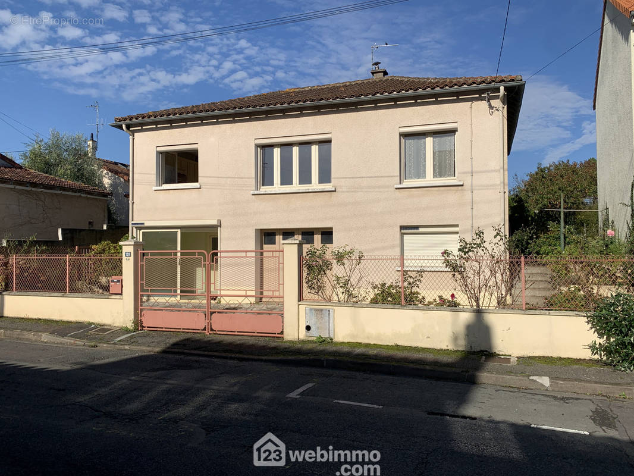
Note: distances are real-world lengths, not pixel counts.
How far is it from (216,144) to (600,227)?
12811mm

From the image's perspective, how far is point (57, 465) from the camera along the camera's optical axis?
4027 millimetres

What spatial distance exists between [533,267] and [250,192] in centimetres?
816

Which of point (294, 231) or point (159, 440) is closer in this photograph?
point (159, 440)

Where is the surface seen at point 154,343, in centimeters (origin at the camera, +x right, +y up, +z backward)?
(-332, -215, -974)

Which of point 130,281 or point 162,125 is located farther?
point 162,125

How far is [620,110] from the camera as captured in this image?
12.6 meters

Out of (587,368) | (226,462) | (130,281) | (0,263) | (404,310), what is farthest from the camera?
(0,263)

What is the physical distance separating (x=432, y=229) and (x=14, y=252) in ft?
39.4

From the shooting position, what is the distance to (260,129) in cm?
1379

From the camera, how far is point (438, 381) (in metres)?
7.27

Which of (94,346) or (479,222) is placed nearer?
(94,346)

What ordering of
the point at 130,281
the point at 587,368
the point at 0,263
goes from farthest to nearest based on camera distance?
the point at 0,263, the point at 130,281, the point at 587,368

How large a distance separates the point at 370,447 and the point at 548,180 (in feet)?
85.0

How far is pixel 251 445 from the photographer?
4.53 metres

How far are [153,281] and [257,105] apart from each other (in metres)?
5.70

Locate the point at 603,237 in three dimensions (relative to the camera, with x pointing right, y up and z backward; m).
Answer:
(7.95, 0.01, -13.19)

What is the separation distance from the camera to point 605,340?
7.64 metres

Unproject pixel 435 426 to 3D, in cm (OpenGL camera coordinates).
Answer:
(128, -203, -514)

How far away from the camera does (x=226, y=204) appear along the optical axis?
13984 mm

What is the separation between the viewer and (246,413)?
18.0ft

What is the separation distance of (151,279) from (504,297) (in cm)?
763

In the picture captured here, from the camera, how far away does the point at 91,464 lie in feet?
13.3
